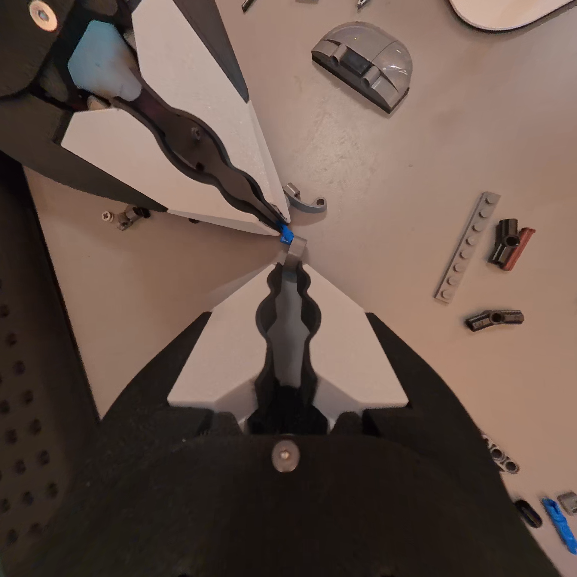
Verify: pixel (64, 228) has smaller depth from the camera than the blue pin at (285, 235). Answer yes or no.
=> No.
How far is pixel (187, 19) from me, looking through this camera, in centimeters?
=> Roughly 8.4 centimeters.
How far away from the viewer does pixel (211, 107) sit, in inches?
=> Roughly 3.9 inches.
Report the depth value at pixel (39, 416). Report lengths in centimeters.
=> Roughly 16.9 centimeters.
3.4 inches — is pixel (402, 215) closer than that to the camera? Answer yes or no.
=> No.
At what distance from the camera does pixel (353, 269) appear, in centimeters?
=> Roughly 15.0 centimeters.
